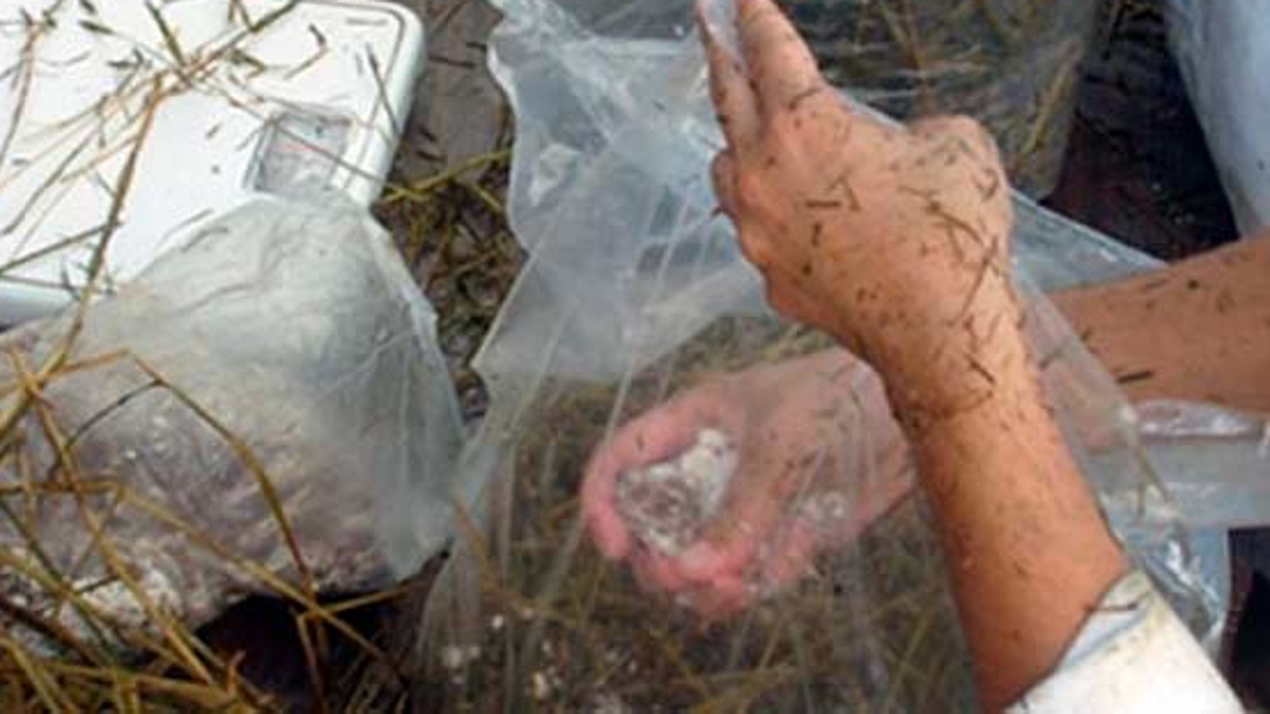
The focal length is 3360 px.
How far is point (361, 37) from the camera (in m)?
2.084
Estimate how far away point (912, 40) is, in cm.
205.2
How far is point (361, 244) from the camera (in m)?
1.890
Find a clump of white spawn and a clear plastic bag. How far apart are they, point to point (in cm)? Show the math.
Clump of white spawn: pixel (678, 492), depth: about 176.2 cm
Clear plastic bag: pixel (207, 432), depth: about 184.5 cm
Difference across the image: about 25.6 cm
Depth difference = 184.5 - 176.2 = 8.3 cm
Distance = sqrt(difference across the image^2 + depth difference^2) = sqrt(25.6^2 + 8.3^2) = 26.9 cm
